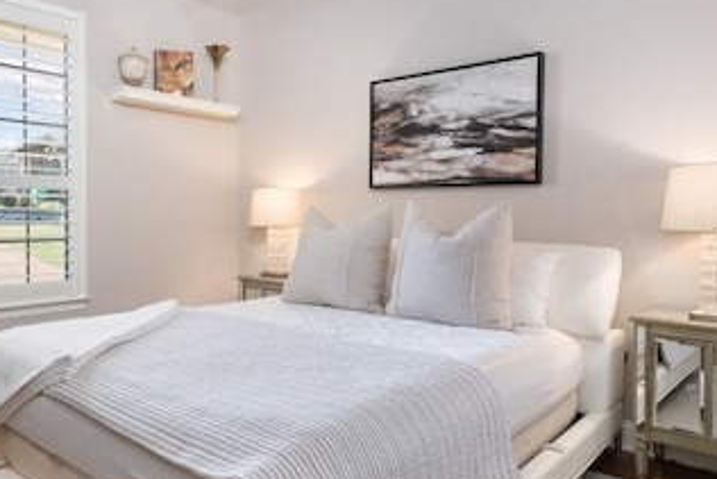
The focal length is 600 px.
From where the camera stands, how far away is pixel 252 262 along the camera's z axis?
14.9 feet

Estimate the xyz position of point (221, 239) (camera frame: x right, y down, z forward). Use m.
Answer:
(-1.07, 0.00, 4.46)

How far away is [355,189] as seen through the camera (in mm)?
3988

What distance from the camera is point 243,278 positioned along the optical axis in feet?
13.3

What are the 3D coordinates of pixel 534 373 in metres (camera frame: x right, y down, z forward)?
(0.58, 0.47, 2.34)

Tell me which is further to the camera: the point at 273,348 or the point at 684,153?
the point at 684,153

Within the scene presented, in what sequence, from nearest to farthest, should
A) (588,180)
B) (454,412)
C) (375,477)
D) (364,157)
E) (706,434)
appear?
1. (375,477)
2. (454,412)
3. (706,434)
4. (588,180)
5. (364,157)

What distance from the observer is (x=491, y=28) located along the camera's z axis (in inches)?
136

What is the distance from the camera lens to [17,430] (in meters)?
1.75

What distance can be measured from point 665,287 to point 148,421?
2.51 meters

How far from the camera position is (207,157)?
14.1 feet

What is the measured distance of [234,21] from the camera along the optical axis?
4526mm

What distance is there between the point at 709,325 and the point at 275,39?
3105 millimetres

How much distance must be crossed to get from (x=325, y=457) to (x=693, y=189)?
80.1 inches

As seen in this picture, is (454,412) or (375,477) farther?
(454,412)

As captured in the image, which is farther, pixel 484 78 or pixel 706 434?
pixel 484 78

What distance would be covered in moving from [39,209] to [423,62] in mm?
2448

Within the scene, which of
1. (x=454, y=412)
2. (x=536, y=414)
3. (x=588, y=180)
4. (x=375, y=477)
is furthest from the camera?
(x=588, y=180)

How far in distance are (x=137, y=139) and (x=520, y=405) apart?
281 cm

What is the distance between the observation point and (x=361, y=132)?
13.0ft

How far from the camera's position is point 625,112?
3.15m

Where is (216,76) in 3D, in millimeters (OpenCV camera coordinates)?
(-1097, -1244, 4383)

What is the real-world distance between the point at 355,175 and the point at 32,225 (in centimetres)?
205
